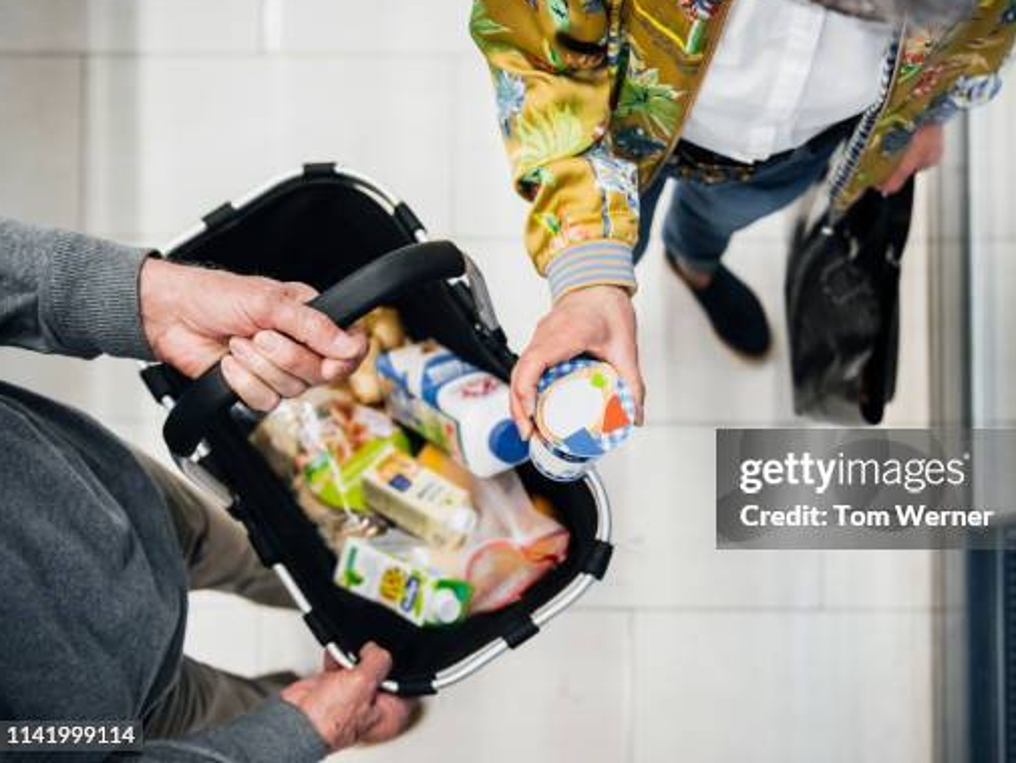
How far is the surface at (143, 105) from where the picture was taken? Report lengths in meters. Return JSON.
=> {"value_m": 1.68}
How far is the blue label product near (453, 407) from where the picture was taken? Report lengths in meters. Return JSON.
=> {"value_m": 1.31}
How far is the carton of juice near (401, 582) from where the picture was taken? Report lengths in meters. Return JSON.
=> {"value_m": 1.34}
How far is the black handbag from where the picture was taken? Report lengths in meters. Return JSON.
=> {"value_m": 1.49}
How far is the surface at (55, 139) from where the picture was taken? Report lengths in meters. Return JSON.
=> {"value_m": 1.64}
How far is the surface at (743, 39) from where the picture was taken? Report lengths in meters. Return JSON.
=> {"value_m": 1.15}
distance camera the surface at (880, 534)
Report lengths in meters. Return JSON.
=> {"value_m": 1.16}
